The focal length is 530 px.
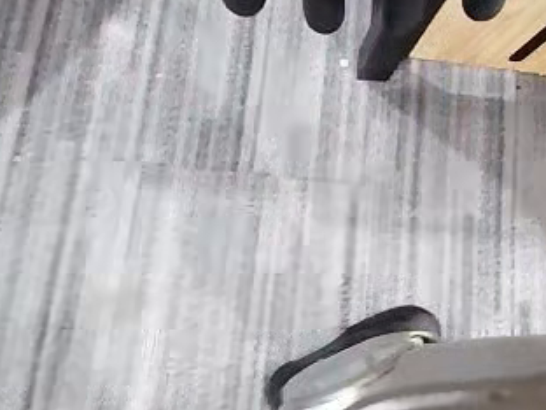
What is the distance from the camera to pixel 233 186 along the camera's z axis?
566 mm

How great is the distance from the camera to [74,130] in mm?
576

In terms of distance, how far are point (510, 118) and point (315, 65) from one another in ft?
0.77

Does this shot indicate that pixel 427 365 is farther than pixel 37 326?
No

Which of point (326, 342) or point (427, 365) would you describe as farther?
point (326, 342)

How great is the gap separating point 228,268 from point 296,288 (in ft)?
0.23

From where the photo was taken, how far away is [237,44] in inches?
22.96

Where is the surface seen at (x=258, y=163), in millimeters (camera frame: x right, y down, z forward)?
(-14, -44, 568)

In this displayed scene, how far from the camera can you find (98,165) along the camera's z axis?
57.3 cm

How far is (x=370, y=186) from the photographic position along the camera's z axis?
564mm

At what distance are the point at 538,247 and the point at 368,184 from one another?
204 millimetres

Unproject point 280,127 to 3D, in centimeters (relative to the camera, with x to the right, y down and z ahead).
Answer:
(0.9, -8.5, 57.3)

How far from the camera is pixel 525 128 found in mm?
568

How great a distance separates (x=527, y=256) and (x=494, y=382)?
0.52 metres

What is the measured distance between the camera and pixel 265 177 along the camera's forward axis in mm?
567

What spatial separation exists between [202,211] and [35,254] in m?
0.15

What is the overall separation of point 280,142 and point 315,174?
0.165 ft

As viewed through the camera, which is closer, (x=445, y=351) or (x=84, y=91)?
(x=445, y=351)

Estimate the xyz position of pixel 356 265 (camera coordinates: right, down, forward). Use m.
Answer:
(0.087, 0.063, 0.555)

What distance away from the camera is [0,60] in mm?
584

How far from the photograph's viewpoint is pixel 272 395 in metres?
0.54
